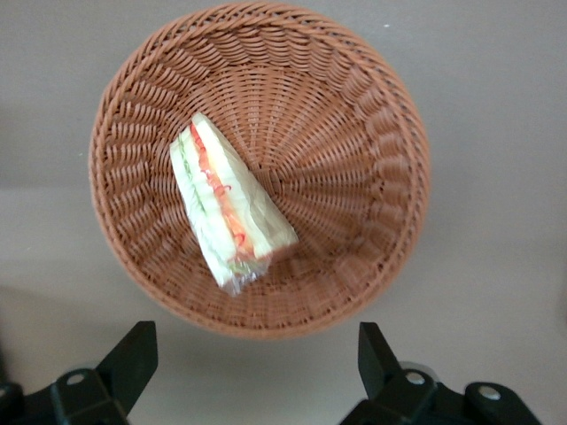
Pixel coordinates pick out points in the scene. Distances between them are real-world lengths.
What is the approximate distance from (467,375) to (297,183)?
0.309 metres

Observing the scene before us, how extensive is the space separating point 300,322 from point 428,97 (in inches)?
9.63

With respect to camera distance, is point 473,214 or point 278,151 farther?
point 473,214

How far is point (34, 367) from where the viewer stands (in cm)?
42.3

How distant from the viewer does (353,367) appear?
407 mm

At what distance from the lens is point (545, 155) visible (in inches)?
12.95

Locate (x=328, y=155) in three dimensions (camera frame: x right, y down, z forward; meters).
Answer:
(0.040, -0.058, 0.323)

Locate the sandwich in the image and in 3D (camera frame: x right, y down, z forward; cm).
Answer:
[229, 209], at (-4.1, -0.6, 24.9)

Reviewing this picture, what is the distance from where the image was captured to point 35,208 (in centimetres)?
36.3

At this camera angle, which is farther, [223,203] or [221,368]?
[221,368]

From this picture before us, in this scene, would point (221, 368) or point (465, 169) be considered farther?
point (221, 368)

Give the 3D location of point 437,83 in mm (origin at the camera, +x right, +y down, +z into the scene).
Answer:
(139, -123, 314)

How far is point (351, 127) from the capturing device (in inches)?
12.42

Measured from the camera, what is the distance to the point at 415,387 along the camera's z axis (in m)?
0.099

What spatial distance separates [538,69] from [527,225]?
0.488 ft

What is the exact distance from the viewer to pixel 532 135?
32.4 cm

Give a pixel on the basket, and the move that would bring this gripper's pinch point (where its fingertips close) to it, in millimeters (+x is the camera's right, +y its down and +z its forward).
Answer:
[354,133], offset (76, -130, 154)

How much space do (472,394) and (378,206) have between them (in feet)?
0.787

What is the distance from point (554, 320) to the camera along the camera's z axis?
380mm
